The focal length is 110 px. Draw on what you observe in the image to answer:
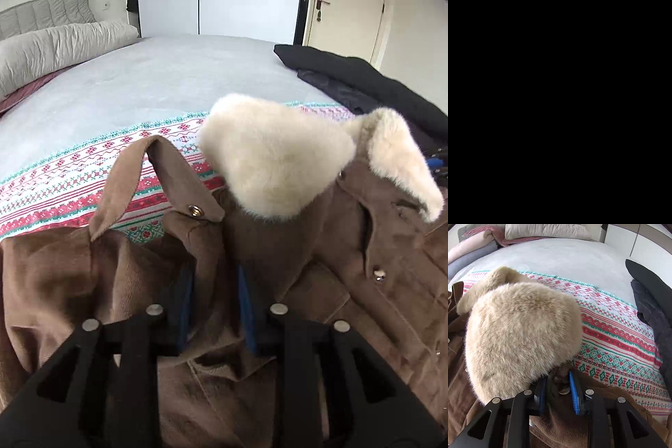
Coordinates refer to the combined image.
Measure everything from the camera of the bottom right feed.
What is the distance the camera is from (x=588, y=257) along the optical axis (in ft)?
1.40

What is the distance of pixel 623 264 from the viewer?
46.7cm

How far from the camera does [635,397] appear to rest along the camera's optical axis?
0.13 metres

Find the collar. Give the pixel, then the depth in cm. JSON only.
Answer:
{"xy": [521, 334], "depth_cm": 8.9}

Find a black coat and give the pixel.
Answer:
[665,334]

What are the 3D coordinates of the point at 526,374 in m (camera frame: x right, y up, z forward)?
(-0.030, -0.035, 0.087)

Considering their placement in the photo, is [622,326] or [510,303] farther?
[622,326]

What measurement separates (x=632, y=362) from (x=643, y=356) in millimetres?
36

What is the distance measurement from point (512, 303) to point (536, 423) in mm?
122

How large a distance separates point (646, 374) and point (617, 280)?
328mm

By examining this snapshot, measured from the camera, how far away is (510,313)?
0.302ft

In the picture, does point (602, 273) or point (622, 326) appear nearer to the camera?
point (622, 326)

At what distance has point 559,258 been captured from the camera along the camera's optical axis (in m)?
0.39

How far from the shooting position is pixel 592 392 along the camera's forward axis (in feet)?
0.23

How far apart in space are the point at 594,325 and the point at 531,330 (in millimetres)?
149

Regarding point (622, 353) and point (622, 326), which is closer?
point (622, 353)

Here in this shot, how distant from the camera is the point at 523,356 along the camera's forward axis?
8.7cm

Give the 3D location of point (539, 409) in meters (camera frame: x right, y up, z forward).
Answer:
(-0.014, -0.048, 0.057)

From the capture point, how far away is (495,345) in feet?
0.28
